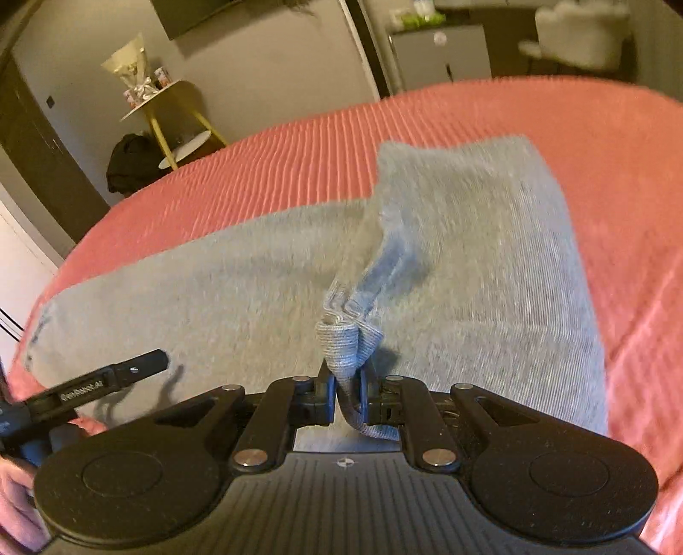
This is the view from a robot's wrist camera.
Input: distance from the yellow side table at x=161, y=135 to point x=603, y=221, in millimeters? Digits only.
Output: 1875
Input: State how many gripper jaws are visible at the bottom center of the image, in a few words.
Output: Two jaws
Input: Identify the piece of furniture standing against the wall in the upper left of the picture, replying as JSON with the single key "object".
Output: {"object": "small side table"}
Input: Find the depth of the yellow side table at x=161, y=135. Measure in millimeters. Digits only.
Output: 1372
Input: Looking at this photo, is the black bag at x=132, y=162 or the pants at x=490, y=278 farther from where the picture was taken?
Output: black bag
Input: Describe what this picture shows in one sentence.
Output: A black gripper pinches part of a grey garment lying on a ribbed coral-red bedspread, with furniture in the room behind.
Input: Which sits in front relative to the camera, the bedcover at x=298, y=149 or point x=158, y=103?
Output: bedcover at x=298, y=149
